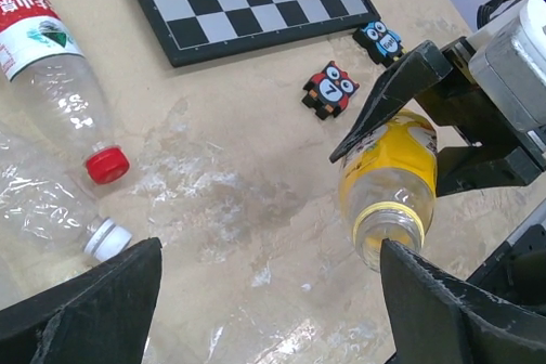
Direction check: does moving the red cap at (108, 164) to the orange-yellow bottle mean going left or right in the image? right
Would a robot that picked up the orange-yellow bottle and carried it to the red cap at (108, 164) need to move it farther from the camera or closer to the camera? farther
